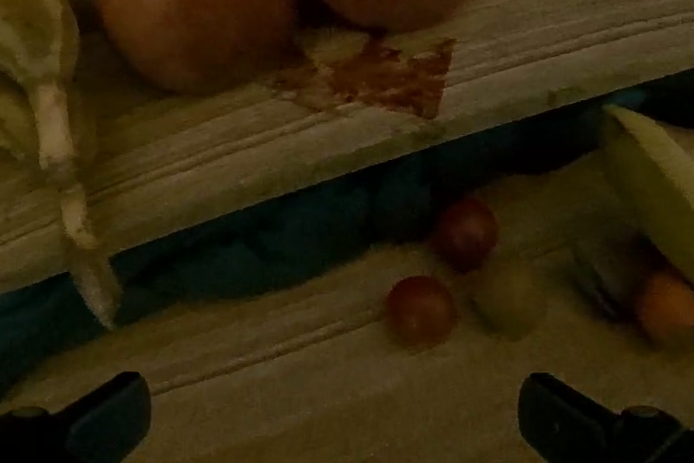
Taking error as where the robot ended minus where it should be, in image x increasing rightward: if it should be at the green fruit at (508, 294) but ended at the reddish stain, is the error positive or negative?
negative
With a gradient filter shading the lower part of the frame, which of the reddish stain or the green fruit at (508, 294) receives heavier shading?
the green fruit
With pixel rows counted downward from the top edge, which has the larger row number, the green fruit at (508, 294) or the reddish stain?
the green fruit
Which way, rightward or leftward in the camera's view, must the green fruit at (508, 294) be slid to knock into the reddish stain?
leftward
